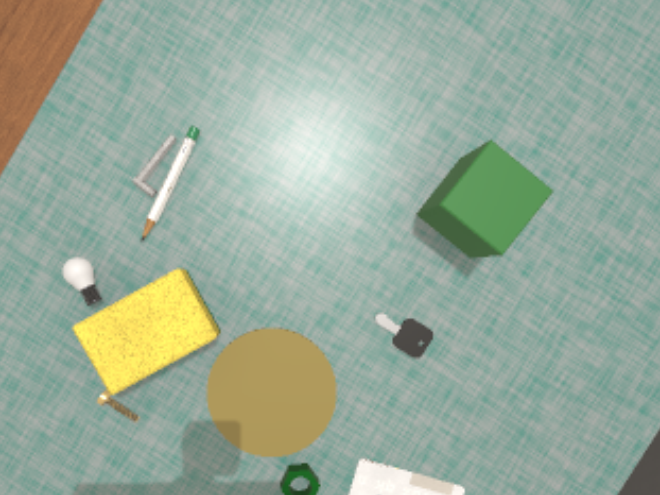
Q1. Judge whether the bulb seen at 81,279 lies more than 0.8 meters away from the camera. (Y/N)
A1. N

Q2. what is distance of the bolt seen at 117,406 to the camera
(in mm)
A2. 331 millimeters

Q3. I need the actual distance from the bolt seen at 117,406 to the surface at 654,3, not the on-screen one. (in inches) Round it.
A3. 20 inches

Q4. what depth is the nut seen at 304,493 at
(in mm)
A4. 346 millimeters

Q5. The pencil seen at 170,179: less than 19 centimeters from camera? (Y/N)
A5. N

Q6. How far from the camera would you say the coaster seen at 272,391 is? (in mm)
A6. 351 millimeters

